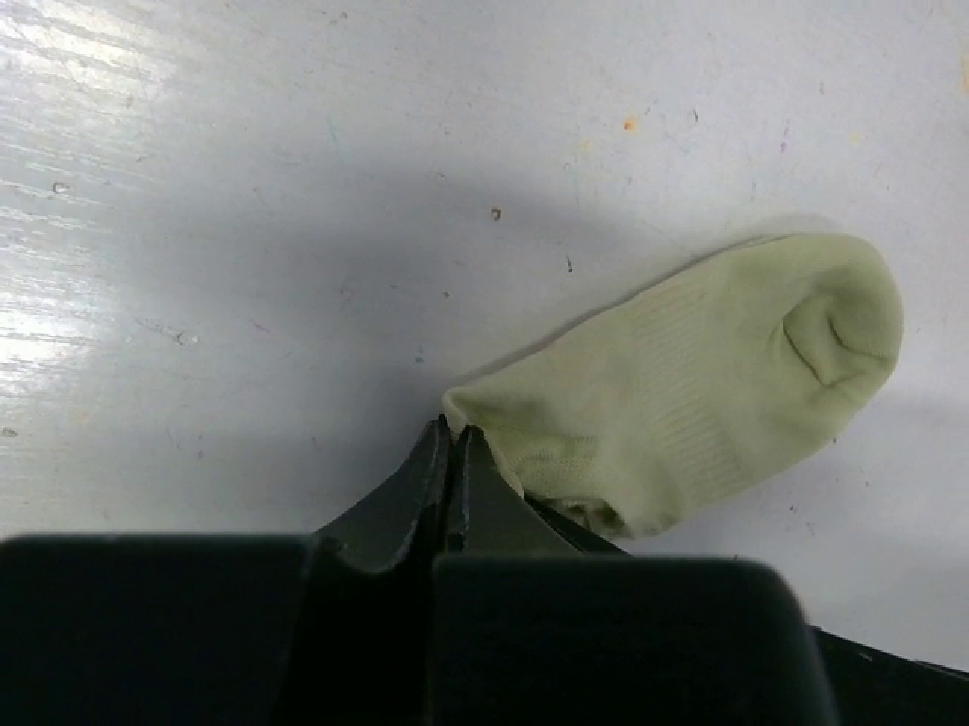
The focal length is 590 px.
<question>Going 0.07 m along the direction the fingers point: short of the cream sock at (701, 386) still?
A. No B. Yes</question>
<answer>A.</answer>
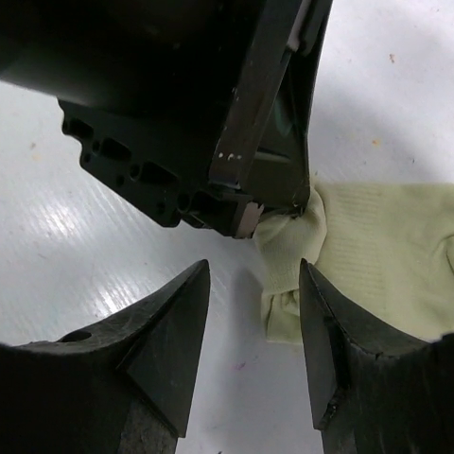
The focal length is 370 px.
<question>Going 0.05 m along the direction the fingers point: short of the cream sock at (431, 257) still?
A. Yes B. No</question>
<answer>B.</answer>
